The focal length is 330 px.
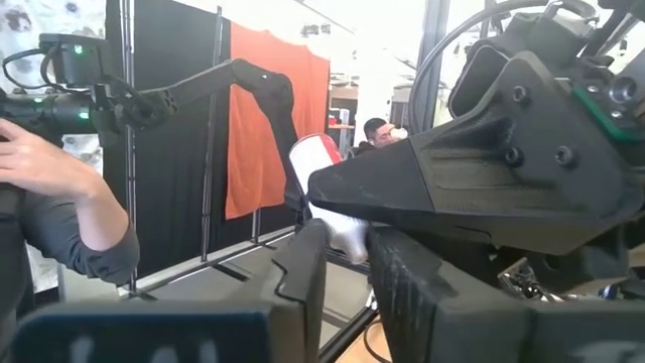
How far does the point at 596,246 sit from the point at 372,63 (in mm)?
3814

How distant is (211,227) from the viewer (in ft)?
9.899

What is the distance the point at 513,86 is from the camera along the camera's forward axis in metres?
0.109

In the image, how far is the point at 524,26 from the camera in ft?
0.492

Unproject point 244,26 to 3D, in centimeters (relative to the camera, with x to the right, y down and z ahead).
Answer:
(-73.8, -147.9, 312.6)

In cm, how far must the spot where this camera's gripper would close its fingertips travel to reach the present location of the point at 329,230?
0.8

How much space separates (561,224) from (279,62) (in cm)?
352.4

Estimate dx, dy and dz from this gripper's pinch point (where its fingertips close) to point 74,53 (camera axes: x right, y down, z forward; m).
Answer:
(-0.351, -0.193, 0.337)

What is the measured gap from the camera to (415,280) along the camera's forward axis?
0.066 meters

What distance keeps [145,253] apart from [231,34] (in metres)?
2.061

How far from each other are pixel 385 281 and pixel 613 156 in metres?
0.071

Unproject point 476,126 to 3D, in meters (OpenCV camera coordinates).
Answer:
(0.049, -0.017, 0.103)

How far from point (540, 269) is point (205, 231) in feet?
10.043

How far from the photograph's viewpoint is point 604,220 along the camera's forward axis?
0.290ft

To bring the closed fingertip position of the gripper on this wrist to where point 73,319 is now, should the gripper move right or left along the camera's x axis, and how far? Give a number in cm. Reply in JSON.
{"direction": "left", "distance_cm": 3.7}

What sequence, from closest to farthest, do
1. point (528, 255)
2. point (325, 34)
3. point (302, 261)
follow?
point (302, 261), point (528, 255), point (325, 34)

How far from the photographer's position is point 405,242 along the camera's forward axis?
8.6 centimetres

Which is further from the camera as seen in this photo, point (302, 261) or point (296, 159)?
point (296, 159)

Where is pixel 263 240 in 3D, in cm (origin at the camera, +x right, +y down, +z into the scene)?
(-62.1, 63.9, 352.0)

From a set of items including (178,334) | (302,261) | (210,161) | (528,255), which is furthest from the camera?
(210,161)

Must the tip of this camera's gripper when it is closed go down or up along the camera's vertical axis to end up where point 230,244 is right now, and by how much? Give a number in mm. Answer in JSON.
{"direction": "down", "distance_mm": 613}

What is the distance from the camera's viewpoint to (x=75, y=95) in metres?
0.474

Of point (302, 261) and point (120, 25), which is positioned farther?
point (120, 25)

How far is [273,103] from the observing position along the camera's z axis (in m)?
0.707

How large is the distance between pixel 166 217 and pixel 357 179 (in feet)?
9.207

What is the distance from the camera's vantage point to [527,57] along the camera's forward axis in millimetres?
109

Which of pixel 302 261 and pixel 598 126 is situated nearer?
pixel 302 261
